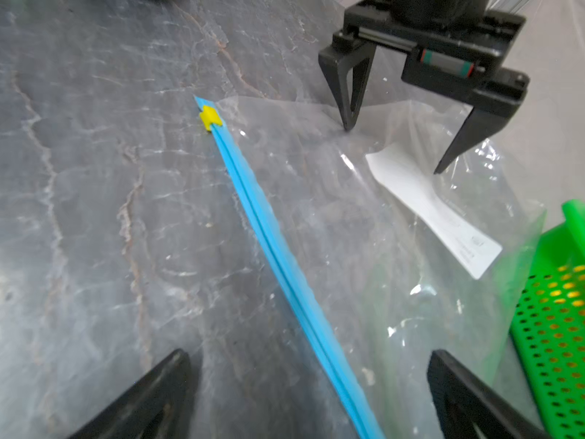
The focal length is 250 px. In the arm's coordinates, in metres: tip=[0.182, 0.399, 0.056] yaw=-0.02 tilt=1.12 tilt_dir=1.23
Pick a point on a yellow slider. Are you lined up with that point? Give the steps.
Yellow slider: pixel (210, 117)
Spot straight below the gripper: (269, 366)
Gap right in the picture ~ -0.062 m
Gap up in the picture ~ 0.135 m
Picture right, in the arm's axes = (cos(yaw), sin(yaw)) = (cos(-0.02), sin(-0.02)) = (1.000, -0.020)
Picture up, in the arm's axes = (-sin(yaw), cos(yaw)) = (0.020, 1.000)
Move = gap right * picture right + gap up * picture up = -0.062 * (1.000, -0.020) + 0.135 * (0.020, 1.000) = (-0.059, 0.136) m
New position = tip + move = (0.182, 0.399) + (-0.059, 0.136) = (0.123, 0.535) m
Distance to move = sqrt((-0.059)**2 + 0.136**2) = 0.148 m
Lined up (within 0.02 m)? 0.148 >= 0.02, so no
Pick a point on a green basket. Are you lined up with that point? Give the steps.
Green basket: pixel (583, 341)
Spot straight below the gripper: (269, 366)
Gap right in the picture ~ 0.253 m
Gap up in the picture ~ 0.025 m
Picture right, in the arm's axes = (cos(yaw), sin(yaw)) = (cos(-0.02), sin(-0.02)) = (1.000, -0.020)
Picture up, in the arm's axes = (-sin(yaw), cos(yaw)) = (0.020, 1.000)
Move = gap right * picture right + gap up * picture up = 0.253 * (1.000, -0.020) + 0.025 * (0.020, 1.000) = (0.254, 0.020) m
New position = tip + move = (0.182, 0.399) + (0.254, 0.020) = (0.436, 0.419) m
Distance to move = sqrt(0.254**2 + 0.020**2) = 0.255 m
Lined up (within 0.02 m)? 0.255 >= 0.02, so no
